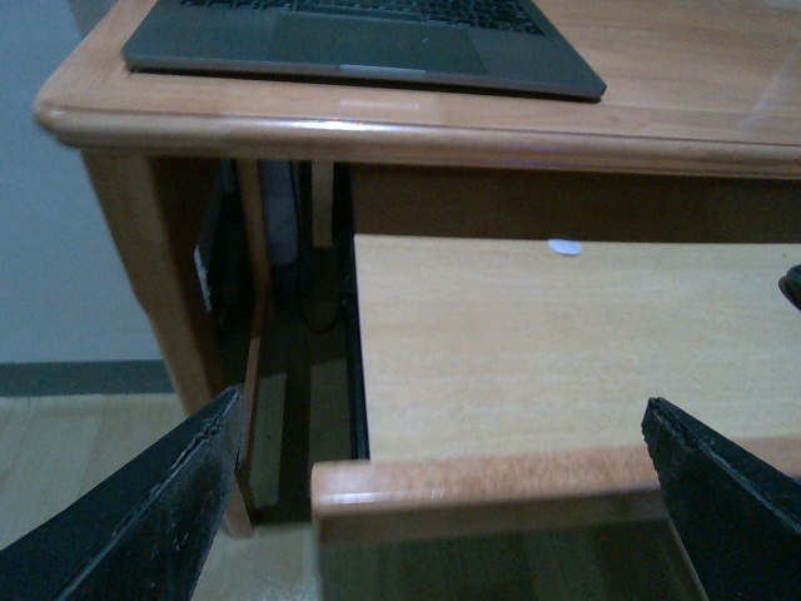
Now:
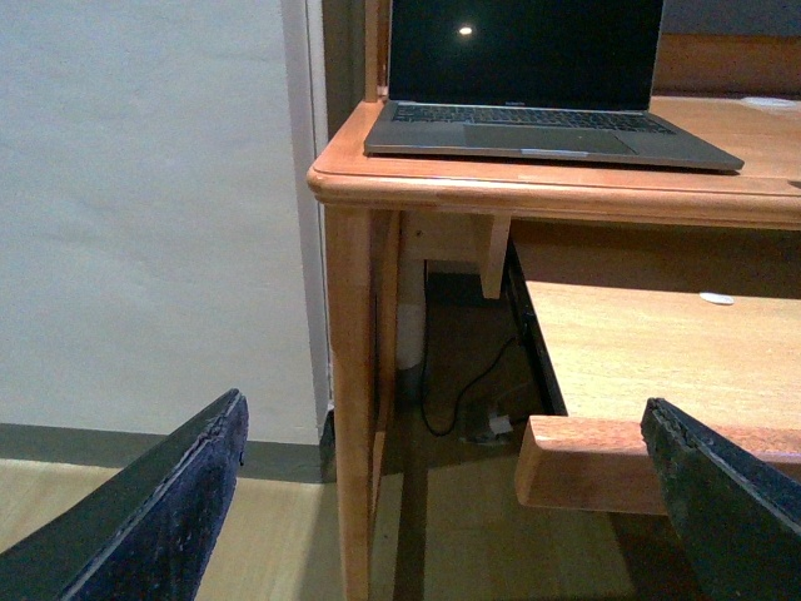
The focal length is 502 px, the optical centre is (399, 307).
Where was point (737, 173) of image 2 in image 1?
[599, 99]
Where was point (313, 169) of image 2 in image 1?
[40, 99]
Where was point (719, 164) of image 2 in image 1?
[579, 90]
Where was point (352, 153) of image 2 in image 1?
[108, 65]
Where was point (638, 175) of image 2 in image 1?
[485, 105]
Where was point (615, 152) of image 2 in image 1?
[460, 69]
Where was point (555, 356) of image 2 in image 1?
[369, 352]
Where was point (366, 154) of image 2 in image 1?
[128, 69]
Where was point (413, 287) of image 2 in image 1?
[279, 179]
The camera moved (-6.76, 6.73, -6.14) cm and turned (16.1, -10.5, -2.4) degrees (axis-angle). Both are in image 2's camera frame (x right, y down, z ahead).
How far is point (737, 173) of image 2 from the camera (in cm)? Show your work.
Same point in image 1: (599, 99)
Lens distortion: small
With the camera's turn undone = (599, 99) rotated by (-16.1, 10.5, 2.4) degrees = (702, 250)
Parallax in y = 250 - 173 = 77 px
Pixels from centre = 250 - 307 = -57 px
Depth = (focal length * move down - pixels from centre * move ahead) / parallax = (502 * 6.73 - (-57) * (-6.14)) / 77 = (3378.46 - 349.98) / 77 = 3028.48 / 77 = 39.3 cm
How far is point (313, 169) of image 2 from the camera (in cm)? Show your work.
Same point in image 1: (40, 99)
Lens distortion: small
With the camera's turn undone = (40, 99) rotated by (-16.1, 10.5, 2.4) degrees = (188, 252)
Parallax in x = 188 - 313 = -125 px
Pixels from centre = 188 - 399 = -211 px
Depth = (focal length * move right - pixels from centre * move ahead) / parallax = (502 * (-6.76) - (-211) * (-6.14)) / (-125) = (-3393.52 - 1295.54) / (-125) = -4689.06 / (-125) = 37.5 cm
